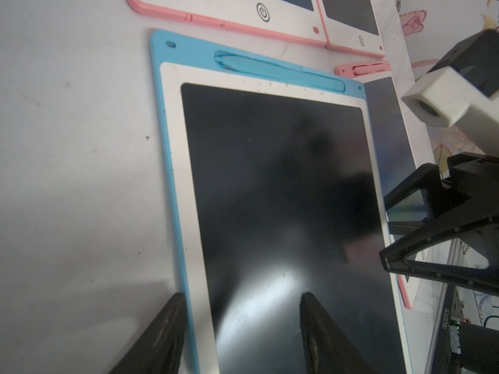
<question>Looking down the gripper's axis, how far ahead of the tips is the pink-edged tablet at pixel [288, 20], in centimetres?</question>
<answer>Looks like 15.0 centimeters.</answer>
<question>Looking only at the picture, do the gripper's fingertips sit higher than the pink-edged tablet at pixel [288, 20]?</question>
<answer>Nope.</answer>
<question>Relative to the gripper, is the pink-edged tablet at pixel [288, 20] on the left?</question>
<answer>Nope.</answer>
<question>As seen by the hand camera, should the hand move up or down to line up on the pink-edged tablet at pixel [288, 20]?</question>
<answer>It has to go up to point at the pink-edged tablet at pixel [288, 20].</answer>
